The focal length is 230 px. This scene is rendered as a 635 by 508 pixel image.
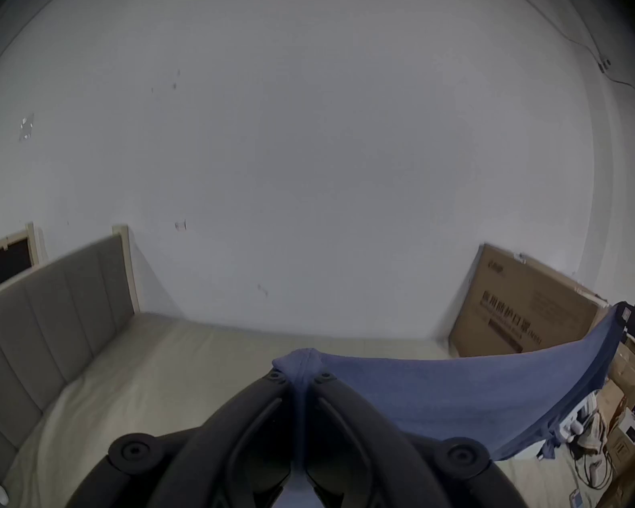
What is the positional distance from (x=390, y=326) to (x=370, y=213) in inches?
19.96

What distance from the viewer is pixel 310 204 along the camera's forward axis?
77.0cm

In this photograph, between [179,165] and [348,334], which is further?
[348,334]

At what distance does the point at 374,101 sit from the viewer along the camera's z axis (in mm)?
676

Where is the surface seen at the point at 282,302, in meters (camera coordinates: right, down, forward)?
(-0.137, 0.188, 0.868)

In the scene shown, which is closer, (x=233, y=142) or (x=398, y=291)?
(x=233, y=142)

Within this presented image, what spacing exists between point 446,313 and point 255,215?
954 millimetres

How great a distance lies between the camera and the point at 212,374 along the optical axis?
0.585m

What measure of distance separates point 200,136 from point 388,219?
737mm

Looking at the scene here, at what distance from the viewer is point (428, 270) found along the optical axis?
2.903 ft

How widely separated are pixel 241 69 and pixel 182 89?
0.755 feet

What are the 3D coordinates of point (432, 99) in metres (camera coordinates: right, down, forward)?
(0.447, -0.593, 0.679)

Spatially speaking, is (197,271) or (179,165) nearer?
(179,165)

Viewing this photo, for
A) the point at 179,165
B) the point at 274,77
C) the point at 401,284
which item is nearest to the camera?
the point at 274,77

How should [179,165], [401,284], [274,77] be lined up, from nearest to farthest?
[274,77] → [179,165] → [401,284]

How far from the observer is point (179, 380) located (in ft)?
1.715

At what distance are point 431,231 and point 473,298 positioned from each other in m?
0.393

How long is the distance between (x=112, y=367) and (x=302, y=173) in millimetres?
913

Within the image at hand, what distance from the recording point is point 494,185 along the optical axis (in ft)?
2.606

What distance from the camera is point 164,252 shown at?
767 mm

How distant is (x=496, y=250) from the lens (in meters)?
0.785

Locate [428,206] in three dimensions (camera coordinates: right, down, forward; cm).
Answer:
(42.7, -18.4, 80.4)

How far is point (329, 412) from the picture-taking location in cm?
6.8
